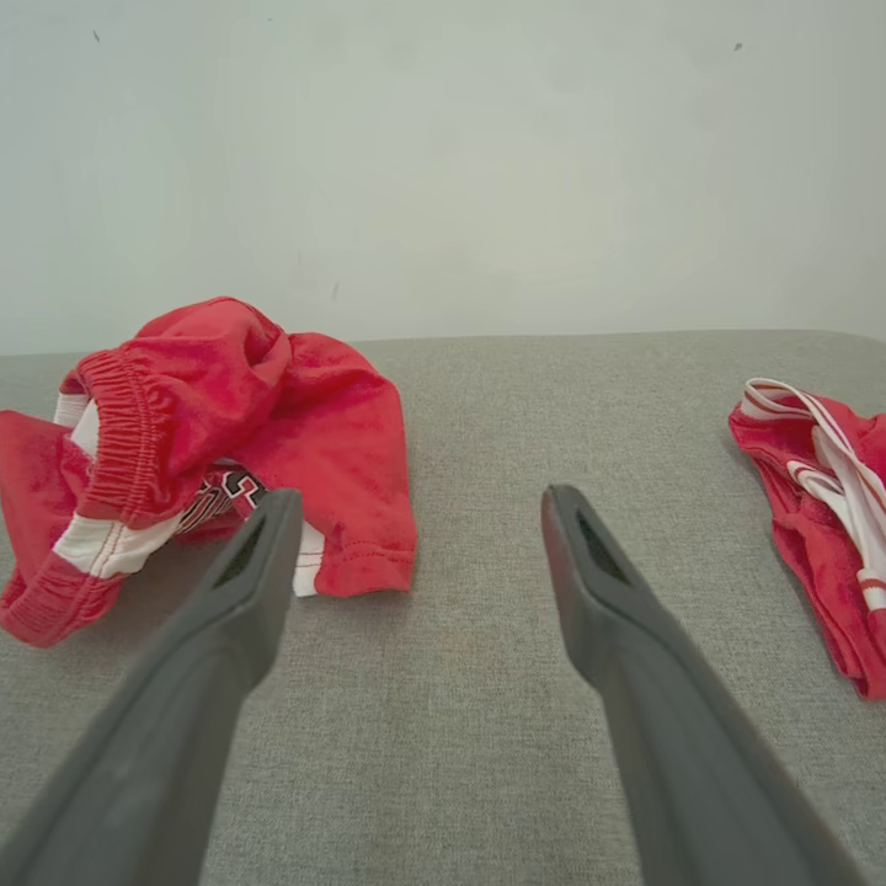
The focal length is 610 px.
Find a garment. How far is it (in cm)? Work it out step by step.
Pixel: (207, 419)
Endpoints: (0, 492), (404, 430)
Size in the image = sqrt((404 - 0)**2 + (492 - 430)**2) = 409 px
Actual size ~ 15.7 cm
Depth = focal length * actual size / size in the image = 610 * 15.7 / 409 = 23.4 cm
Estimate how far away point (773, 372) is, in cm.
40.5
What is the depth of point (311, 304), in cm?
64.2
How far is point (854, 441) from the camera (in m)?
0.268
